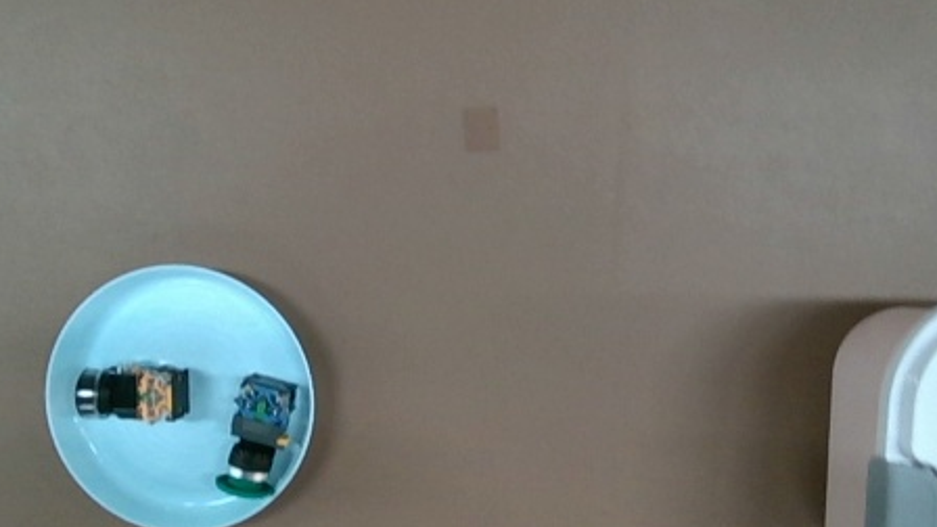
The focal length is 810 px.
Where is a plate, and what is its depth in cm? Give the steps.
Location: (187, 316)
Endpoints: (47, 399), (312, 399)
Apparent size = 312 - 47 = 265 px
Real size: about 18.4 cm
Distance from the camera = focal length * real size / apparent size = 810 * 18.4 / 265 = 56.2 cm
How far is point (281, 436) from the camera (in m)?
0.539
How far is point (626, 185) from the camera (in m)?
0.546
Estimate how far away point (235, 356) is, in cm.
56.1
